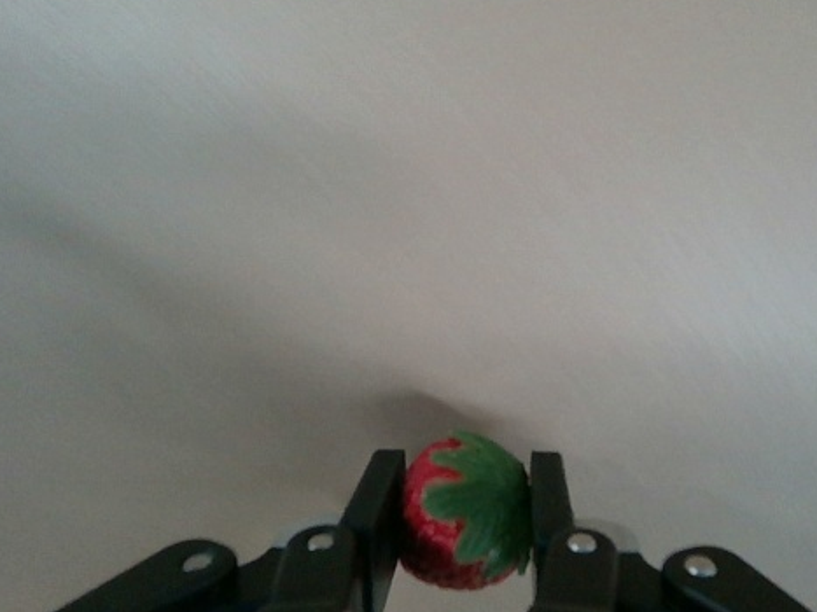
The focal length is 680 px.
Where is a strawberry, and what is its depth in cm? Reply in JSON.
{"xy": [464, 535], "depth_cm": 13.7}
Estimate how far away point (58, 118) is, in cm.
16.4
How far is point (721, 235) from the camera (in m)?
0.179
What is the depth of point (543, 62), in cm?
17.3
